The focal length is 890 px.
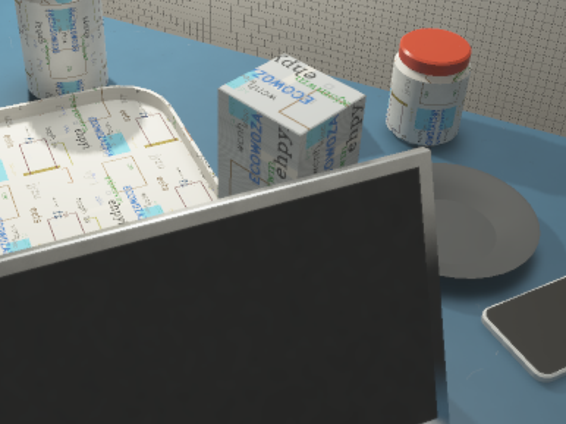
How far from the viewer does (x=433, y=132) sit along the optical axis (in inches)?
33.07

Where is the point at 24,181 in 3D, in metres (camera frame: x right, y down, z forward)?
(-0.232, -0.027, 0.786)

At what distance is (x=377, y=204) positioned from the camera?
530mm

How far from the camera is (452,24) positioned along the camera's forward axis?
1098 mm

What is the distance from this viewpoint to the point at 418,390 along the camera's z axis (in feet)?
1.91

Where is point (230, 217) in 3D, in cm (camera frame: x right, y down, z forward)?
(-2.9, 0.3, 49.3)

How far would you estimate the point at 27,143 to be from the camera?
82.8 centimetres

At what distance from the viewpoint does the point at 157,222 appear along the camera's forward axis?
1.561ft

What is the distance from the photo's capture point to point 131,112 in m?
0.87

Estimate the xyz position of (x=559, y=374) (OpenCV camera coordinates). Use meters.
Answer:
(0.196, 0.115, 0.648)

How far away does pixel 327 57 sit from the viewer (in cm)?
120.1

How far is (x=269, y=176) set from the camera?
582 mm

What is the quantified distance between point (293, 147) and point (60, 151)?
346 mm
